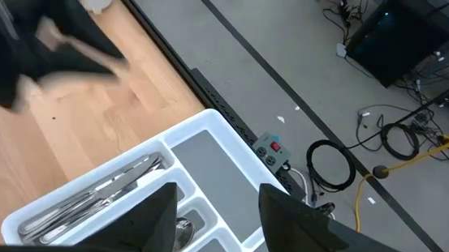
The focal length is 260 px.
Horizontally, relative to the silverware at <42, 228>, is the spoon at <185, 228> left or right in the picture?
Right
In this image, which way should the gripper move vertically to get closer to the spoon at <185, 228>? Answer up or down.
Down
